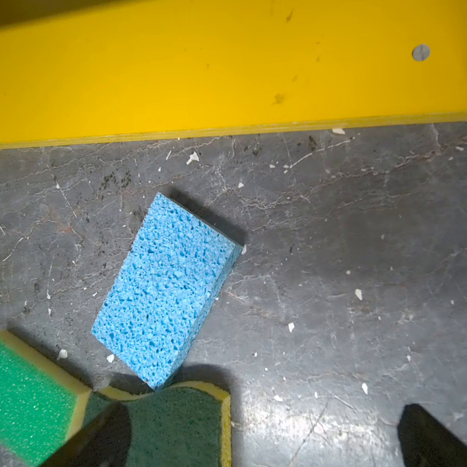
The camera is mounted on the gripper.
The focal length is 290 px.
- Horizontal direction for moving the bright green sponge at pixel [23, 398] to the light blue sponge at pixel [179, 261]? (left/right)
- right
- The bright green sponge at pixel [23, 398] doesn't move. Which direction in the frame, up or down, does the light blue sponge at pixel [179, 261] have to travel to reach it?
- down
